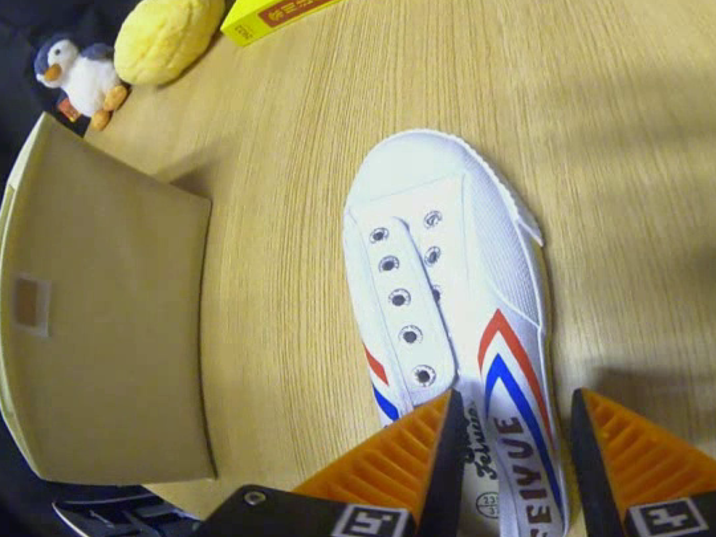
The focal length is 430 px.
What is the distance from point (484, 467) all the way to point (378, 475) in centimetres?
7.2

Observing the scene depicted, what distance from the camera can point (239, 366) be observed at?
0.291 meters

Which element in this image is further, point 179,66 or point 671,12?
point 179,66

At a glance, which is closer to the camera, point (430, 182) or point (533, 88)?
point (430, 182)

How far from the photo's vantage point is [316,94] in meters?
0.321

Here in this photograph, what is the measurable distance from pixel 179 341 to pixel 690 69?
0.401 m

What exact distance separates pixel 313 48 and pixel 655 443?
40.1cm

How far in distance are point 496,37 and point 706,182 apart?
0.582 ft

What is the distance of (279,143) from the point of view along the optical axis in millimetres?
327

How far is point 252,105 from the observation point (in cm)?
37.0

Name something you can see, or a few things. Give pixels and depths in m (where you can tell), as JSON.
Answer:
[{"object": "yellow plush", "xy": [170, 29], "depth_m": 0.424}, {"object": "white canvas shoe", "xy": [451, 287], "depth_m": 0.171}, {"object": "small duck toy", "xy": [80, 78]}, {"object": "beige storage box", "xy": [100, 312]}]

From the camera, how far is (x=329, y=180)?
28.3 centimetres

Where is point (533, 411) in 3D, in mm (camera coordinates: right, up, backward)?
(61, -64, -146)

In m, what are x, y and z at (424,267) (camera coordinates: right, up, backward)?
(0.028, 0.001, -0.181)

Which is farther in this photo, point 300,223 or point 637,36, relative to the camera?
point 300,223

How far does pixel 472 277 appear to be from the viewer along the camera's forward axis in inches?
6.51

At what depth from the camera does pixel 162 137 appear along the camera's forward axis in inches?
18.64

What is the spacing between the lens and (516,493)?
14.1 centimetres
